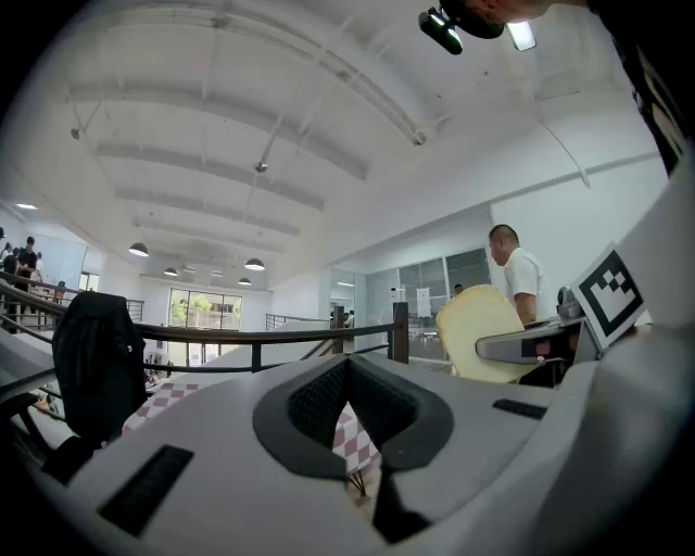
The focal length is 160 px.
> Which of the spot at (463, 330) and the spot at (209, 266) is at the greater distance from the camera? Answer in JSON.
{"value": "spot at (209, 266)"}
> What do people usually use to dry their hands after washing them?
A towel
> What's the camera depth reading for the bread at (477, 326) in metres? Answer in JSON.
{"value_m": 0.17}
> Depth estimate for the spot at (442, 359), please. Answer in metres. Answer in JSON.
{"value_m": 2.99}
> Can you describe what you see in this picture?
A fisheye view shows a gripper in front of a checkered surface, with a pale yellow bread-slice-shaped item on the right, a man standing near it, and a bright, high-ceilinged room with railings behind.
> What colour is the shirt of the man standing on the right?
His shirt is white.
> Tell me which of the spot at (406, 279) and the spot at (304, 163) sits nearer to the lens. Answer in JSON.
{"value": "spot at (304, 163)"}
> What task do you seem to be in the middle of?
Handling a bread-slice-shaped item
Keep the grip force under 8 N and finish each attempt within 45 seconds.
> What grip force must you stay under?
8 N
